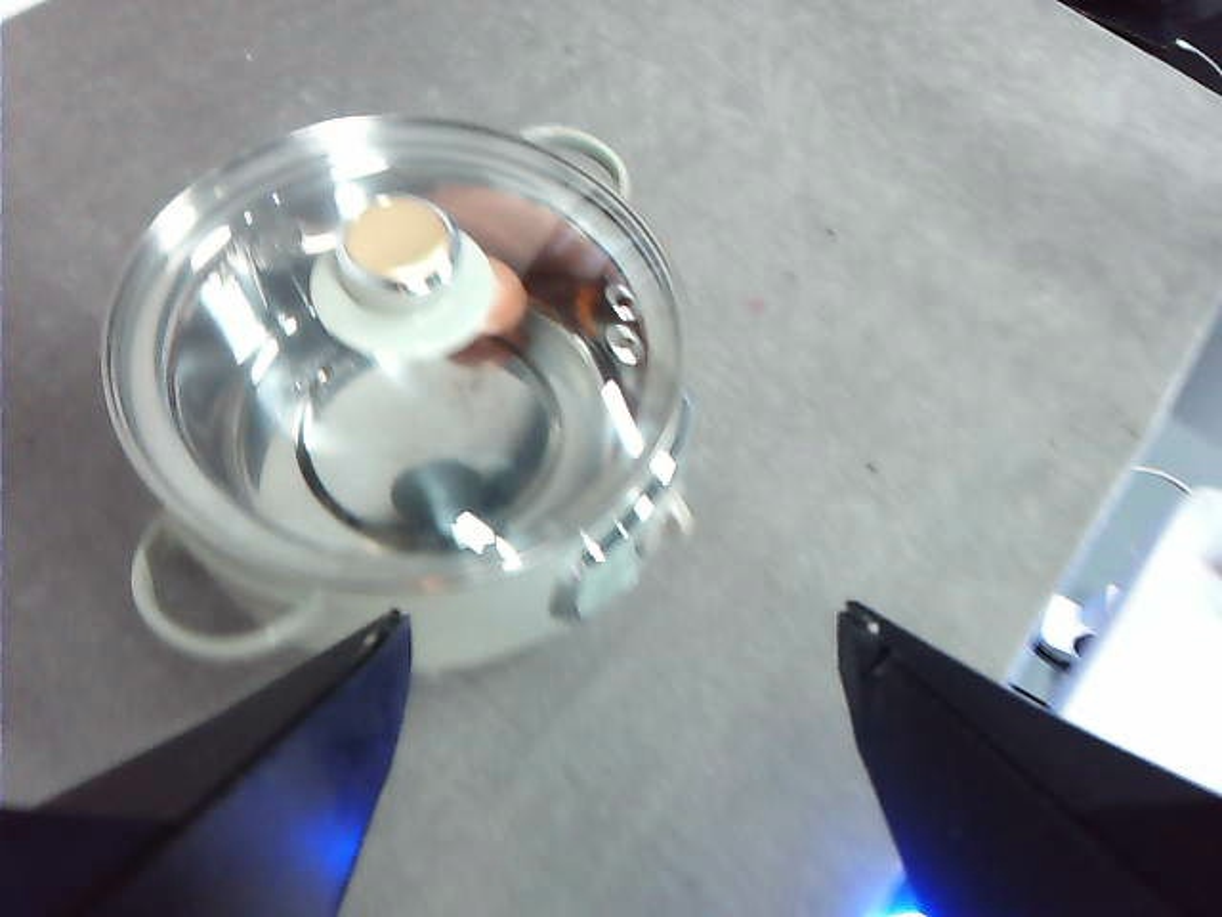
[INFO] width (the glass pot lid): 23.6 centimeters.
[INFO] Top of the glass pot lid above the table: 19.2 centimeters.
